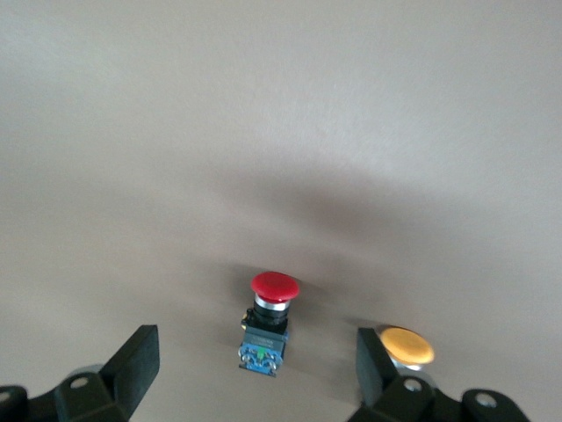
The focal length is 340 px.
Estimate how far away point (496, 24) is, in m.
0.232
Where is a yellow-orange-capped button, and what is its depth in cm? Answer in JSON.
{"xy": [407, 346], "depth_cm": 25.6}
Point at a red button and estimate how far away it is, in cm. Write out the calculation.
Location: (276, 287)
Endpoints: (251, 287), (298, 287)
Apparent size = 298 − 251 = 47 px
True size ≈ 3.8 cm
Distance from the camera = focal length × true size ÷ apparent size = 340 × 3.8 ÷ 47 = 27.5 cm
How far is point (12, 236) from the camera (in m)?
0.333
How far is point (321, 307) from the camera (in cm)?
28.9
